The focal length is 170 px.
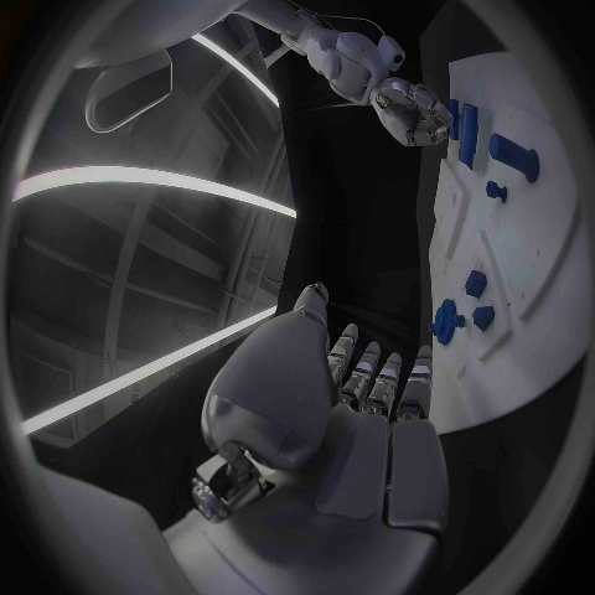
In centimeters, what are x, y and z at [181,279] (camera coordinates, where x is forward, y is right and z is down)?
(192.9, -158.0, -20.2)

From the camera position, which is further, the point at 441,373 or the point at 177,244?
the point at 177,244

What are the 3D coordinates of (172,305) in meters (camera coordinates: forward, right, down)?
(1.907, -1.717, 0.078)

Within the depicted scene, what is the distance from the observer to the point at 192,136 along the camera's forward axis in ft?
5.144

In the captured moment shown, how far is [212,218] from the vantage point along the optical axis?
2075 mm

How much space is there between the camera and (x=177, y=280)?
6.196ft

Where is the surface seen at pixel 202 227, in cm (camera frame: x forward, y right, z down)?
(198.8, -131.3, -76.9)

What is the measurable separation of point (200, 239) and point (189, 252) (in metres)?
0.215

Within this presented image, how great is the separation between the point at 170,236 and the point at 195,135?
45.06 inches

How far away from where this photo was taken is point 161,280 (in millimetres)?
1705

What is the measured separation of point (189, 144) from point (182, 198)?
622 mm

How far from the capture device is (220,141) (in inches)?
74.90

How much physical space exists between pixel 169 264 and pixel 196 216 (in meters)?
0.615

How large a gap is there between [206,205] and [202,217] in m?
0.145

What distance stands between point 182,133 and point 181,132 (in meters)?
0.022

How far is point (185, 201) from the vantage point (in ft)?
5.595

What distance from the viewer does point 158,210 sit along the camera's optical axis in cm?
145.5

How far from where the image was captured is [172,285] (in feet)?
6.053

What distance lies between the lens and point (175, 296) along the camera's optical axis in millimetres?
1899
